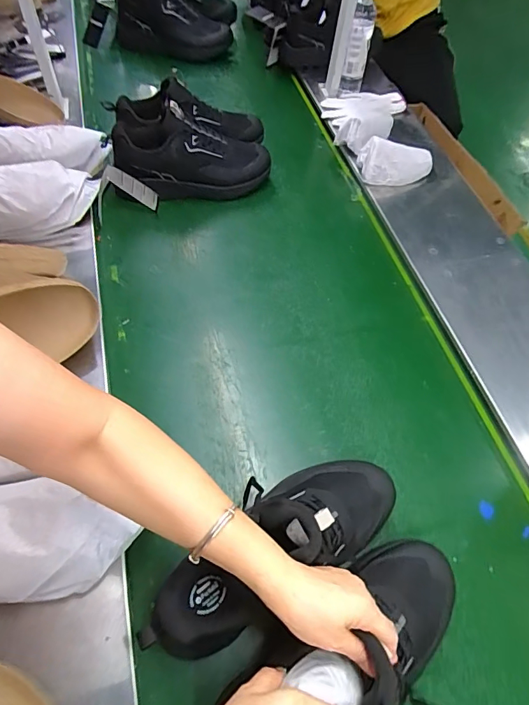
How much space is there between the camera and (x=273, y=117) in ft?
3.612

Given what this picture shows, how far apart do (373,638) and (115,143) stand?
856 mm

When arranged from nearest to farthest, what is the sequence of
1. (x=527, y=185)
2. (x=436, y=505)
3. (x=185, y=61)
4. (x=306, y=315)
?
(x=436, y=505) < (x=306, y=315) < (x=185, y=61) < (x=527, y=185)

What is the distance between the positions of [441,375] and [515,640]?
0.366 metres

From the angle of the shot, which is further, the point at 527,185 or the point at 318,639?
the point at 527,185

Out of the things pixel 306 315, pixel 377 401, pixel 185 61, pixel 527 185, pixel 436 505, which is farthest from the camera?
pixel 527 185

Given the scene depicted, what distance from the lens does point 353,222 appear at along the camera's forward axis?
2.912ft

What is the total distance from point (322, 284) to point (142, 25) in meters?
0.955

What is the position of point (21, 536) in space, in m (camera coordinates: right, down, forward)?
(-0.238, 0.180, 0.412)

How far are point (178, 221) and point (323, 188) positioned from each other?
34.8 centimetres

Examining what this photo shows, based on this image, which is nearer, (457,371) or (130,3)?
(457,371)

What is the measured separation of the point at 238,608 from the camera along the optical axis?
1.545 ft

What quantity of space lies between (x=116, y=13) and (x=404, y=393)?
139.6 cm

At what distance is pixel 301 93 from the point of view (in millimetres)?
1177

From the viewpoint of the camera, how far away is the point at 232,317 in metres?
0.743

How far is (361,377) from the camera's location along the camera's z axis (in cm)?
69.0

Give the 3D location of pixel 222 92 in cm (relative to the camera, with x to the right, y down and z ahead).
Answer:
(-11.3, -70.0, 113.2)

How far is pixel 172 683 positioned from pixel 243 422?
0.319m

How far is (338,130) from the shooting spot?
3.220 feet

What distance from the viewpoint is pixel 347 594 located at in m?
0.363

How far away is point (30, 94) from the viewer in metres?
0.903

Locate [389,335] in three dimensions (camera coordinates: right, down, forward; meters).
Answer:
(0.220, -0.030, 0.742)

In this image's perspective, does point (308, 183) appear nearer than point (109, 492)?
No
